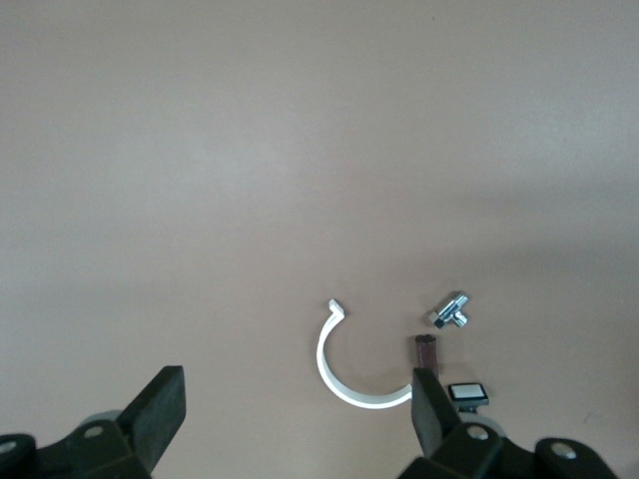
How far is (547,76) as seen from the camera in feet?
1.620

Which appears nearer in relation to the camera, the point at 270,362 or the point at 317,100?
the point at 317,100

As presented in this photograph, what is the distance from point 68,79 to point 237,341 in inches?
18.15

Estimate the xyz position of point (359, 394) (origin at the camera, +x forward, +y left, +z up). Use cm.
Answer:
(59.3, -5.7, -23.2)

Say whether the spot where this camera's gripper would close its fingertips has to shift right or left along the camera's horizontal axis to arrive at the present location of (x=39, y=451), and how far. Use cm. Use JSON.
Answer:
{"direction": "left", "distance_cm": 6.6}

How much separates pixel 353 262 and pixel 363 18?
1.081ft

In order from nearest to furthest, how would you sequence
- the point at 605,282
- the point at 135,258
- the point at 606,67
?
the point at 606,67 < the point at 605,282 < the point at 135,258

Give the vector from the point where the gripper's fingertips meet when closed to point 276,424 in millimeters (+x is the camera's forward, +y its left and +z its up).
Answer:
(456, 65, -229)

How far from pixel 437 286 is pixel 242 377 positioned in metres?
0.334

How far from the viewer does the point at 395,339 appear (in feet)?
1.886

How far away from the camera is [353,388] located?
0.595 meters

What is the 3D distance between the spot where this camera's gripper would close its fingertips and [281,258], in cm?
41.3

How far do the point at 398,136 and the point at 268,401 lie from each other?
45.0 cm

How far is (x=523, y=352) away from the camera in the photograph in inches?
21.97

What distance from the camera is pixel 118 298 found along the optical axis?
61.1 cm

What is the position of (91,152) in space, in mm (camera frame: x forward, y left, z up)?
(574, 346, 137)

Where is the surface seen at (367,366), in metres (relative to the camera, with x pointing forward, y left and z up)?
(0.587, -0.069, -0.187)

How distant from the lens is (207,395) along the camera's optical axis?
625 millimetres

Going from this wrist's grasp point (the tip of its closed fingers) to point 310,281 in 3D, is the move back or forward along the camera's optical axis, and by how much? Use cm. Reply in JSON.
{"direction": "forward", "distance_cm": 41.0}

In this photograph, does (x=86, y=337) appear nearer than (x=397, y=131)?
No

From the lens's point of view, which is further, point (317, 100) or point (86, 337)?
point (86, 337)

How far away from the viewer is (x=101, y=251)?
1.970ft

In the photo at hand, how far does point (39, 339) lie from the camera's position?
2.097 feet

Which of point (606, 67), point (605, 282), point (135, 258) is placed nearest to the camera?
point (606, 67)

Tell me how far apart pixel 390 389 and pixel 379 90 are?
0.436m

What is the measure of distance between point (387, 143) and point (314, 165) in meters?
0.106

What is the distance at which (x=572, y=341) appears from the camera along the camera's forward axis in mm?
548
